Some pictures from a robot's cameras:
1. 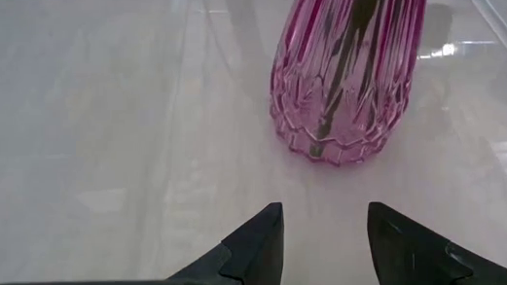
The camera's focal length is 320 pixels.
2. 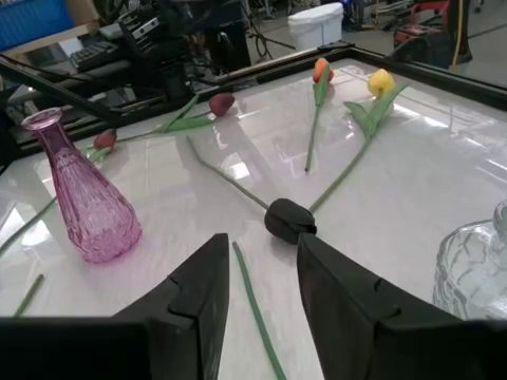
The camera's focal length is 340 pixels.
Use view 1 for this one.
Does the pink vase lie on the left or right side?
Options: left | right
right

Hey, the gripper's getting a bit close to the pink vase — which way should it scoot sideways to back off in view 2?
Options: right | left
right

